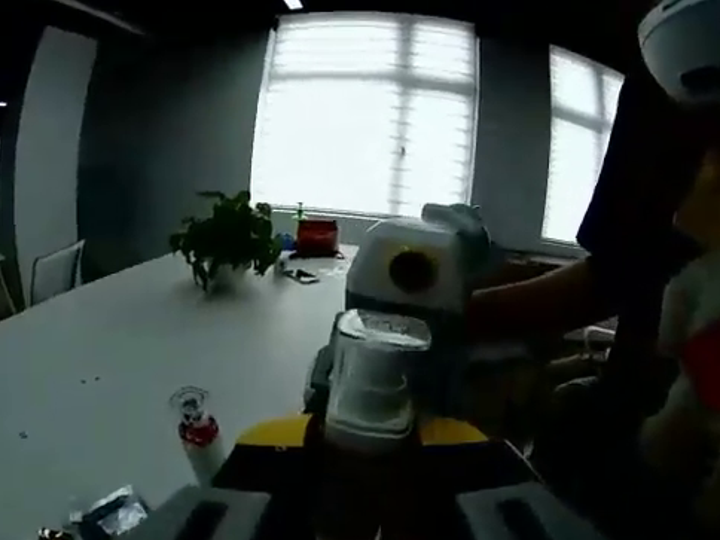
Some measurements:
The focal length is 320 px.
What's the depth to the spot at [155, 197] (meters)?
2.484 m

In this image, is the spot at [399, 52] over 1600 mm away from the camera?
yes

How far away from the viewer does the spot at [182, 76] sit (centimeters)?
222.2 cm

